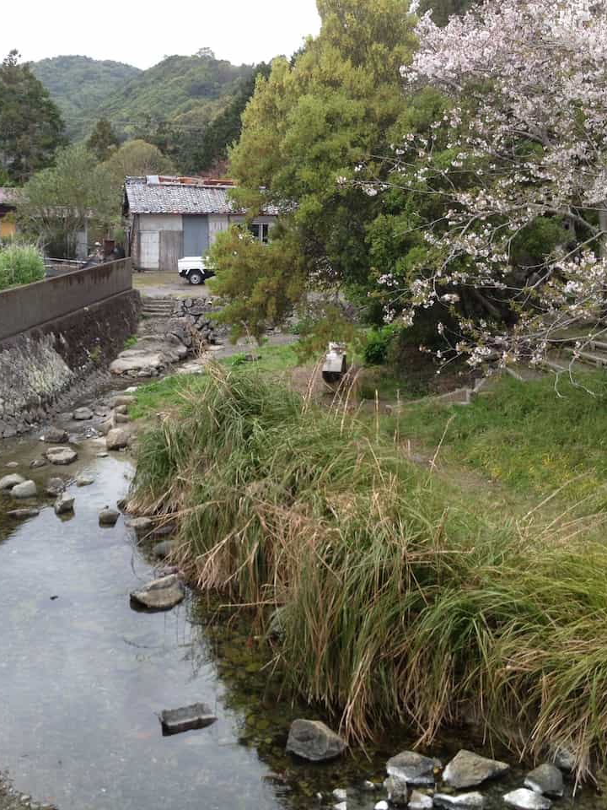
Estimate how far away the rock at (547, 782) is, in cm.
725.8
